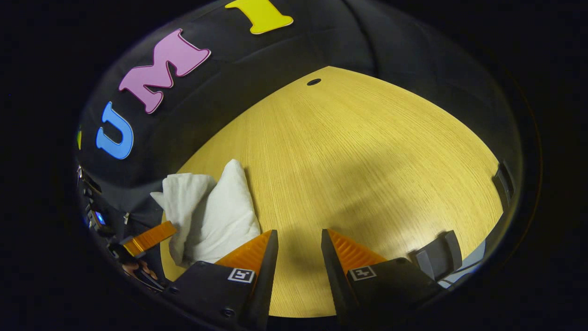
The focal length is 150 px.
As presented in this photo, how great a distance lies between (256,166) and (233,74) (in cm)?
43.1

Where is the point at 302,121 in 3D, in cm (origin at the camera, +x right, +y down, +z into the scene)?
(1.9, -11.9, 34.4)

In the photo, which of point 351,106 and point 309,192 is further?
point 351,106

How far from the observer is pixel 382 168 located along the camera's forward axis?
0.615 ft

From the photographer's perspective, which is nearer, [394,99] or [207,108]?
[394,99]

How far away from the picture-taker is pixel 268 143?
36.2cm

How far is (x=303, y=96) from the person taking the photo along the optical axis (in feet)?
1.415

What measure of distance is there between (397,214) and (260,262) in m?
0.160

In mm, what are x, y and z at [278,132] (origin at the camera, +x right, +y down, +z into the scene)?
(-38, -94, 366)

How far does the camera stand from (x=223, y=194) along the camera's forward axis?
0.275 metres

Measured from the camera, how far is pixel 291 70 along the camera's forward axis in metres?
0.509

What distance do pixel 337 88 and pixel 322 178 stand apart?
321 mm

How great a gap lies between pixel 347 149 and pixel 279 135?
0.591 ft

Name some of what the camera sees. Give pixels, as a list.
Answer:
- trousers [211,216]

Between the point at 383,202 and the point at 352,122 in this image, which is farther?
the point at 352,122

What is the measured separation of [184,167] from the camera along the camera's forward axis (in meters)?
0.663

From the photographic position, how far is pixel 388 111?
9.33 inches

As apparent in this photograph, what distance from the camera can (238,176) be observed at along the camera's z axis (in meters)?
0.281
